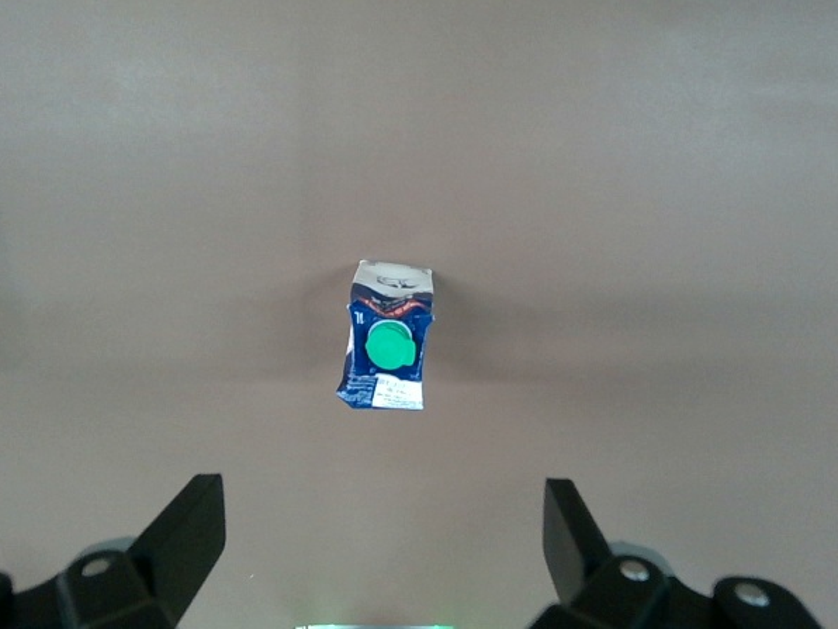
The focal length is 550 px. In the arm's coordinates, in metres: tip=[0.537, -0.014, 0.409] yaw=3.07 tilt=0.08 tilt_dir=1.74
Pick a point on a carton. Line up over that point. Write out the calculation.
Carton: at (387, 353)
Spot straight below the gripper: (401, 310)
Gap right in the image ≈ -0.010 m
Gap up in the image ≈ -0.025 m
Image right, in the arm's axes = (cos(yaw), sin(yaw)) = (cos(3.07), sin(3.07)) = (-0.997, 0.072)
Image up, in the arm's axes = (-sin(yaw), cos(yaw)) = (-0.072, -0.997)
Move = gap right · image right + gap up · image up = -0.010 · (-0.997, 0.072) + (-0.025) · (-0.072, -0.997) = (0.012, 0.024) m
Goal = tip + move = (0.537, -0.014) + (0.012, 0.024) = (0.549, 0.010) m
Distance to move = √(0.012² + 0.024²) = 0.027 m
Lined up already (within 0.02 m)? 0.027 ≥ 0.02, so no
